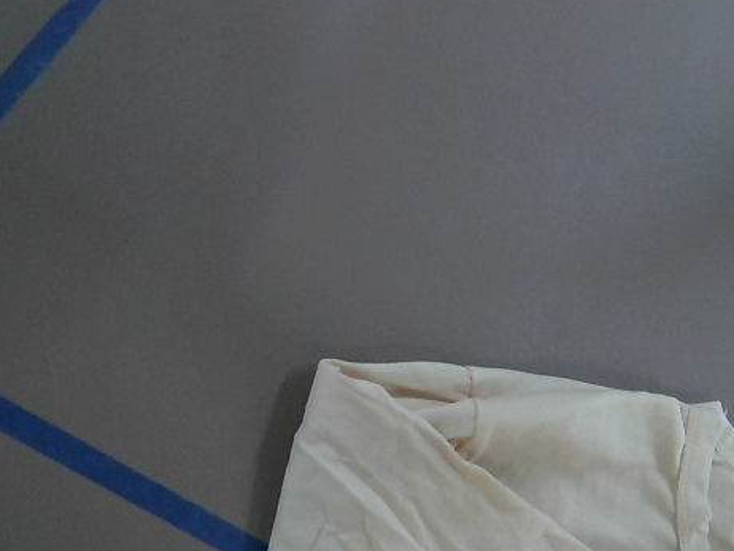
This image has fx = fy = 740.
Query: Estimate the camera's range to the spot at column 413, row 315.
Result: Approximately 31.4 centimeters
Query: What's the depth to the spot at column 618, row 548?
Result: Approximately 31.6 centimeters
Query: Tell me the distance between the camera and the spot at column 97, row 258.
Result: Approximately 27.7 centimeters
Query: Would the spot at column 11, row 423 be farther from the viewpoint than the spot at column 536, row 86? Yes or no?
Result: No
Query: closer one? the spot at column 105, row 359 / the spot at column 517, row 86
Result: The spot at column 105, row 359
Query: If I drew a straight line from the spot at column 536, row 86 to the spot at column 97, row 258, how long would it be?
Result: Approximately 21.8 centimeters
